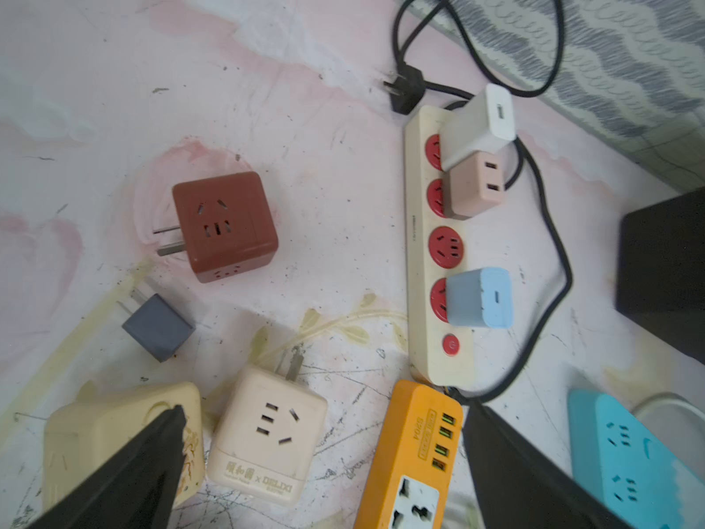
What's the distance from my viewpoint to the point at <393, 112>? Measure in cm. Approx. 33.3 cm
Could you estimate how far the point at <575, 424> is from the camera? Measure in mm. Approx. 329 mm
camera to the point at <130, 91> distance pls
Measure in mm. Approx. 228 mm
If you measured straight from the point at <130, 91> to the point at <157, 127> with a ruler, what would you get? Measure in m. Approx. 0.035 m
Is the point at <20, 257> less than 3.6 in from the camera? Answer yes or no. No
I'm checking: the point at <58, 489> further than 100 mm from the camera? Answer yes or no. Yes
